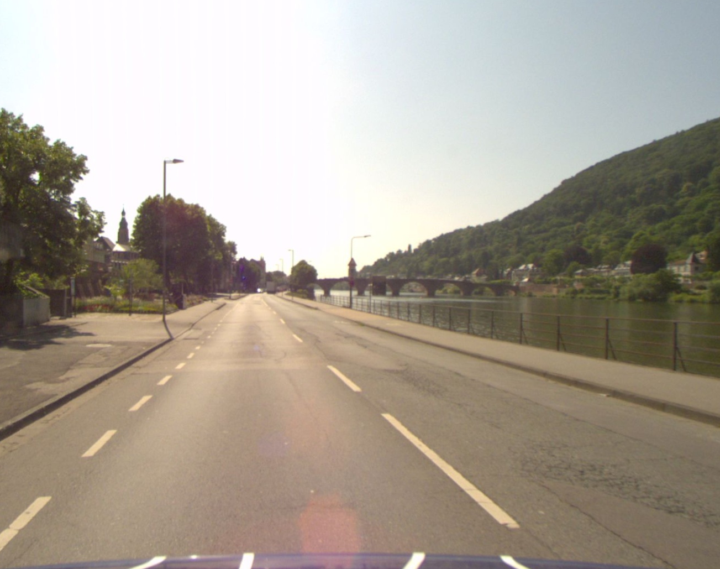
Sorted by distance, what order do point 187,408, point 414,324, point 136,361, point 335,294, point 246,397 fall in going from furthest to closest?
point 335,294 > point 414,324 > point 136,361 > point 246,397 > point 187,408

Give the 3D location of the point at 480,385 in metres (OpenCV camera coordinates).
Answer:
(2.15, 1.96, 10.37)

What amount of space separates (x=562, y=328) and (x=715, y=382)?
456 centimetres

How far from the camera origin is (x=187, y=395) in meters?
8.09

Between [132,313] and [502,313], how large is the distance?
20996 mm

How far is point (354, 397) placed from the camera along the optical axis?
809 cm

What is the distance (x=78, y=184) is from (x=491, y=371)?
51.6ft

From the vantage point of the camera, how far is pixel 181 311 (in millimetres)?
33488

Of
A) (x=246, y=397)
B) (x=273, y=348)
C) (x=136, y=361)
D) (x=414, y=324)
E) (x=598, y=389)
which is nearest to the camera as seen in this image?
(x=246, y=397)

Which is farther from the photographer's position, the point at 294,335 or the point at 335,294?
the point at 335,294

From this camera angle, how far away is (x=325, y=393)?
8.28m

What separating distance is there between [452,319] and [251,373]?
48.3ft

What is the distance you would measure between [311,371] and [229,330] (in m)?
12.6

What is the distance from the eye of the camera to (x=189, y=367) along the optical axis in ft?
37.1

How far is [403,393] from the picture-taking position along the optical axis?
873cm

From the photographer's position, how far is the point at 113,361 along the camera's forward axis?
11384mm

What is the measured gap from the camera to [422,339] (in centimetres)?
2016

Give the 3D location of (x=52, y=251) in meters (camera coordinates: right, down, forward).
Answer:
(-12.43, -1.37, 18.20)

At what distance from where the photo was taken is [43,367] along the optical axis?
9.79 m

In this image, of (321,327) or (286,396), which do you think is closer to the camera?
(286,396)

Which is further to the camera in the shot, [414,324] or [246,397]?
[414,324]

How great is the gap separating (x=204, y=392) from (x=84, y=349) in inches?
288

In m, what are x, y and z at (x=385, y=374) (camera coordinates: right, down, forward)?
(0.41, 1.93, 11.07)
